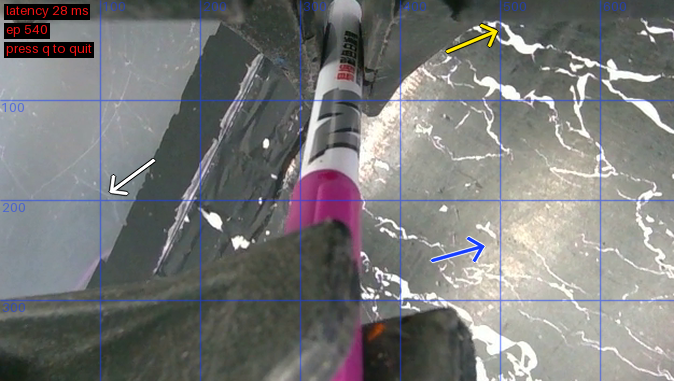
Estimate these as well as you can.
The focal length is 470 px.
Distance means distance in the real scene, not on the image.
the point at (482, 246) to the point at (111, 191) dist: 35.8 cm
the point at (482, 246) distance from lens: 35.0 cm
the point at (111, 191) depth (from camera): 46.8 cm
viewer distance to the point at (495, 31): 32.6 cm
